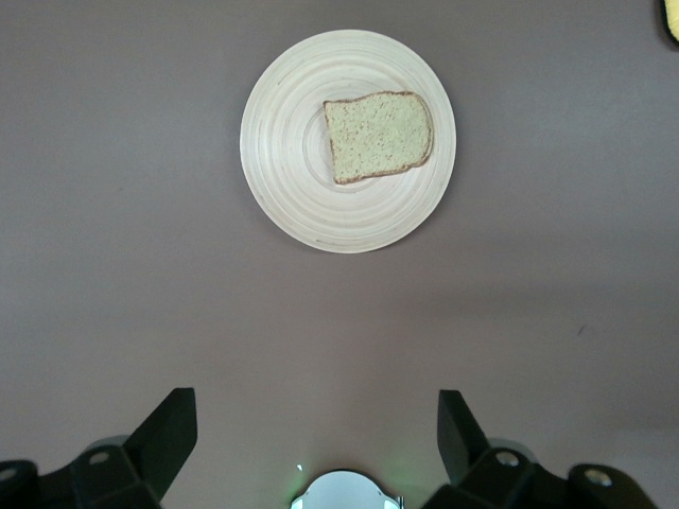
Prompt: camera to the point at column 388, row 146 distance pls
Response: About 57.3 cm.

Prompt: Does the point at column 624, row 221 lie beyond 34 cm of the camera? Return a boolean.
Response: true

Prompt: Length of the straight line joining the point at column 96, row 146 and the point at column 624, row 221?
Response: 81.2 cm

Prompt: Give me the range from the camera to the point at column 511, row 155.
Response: I'd say 60.2 cm.

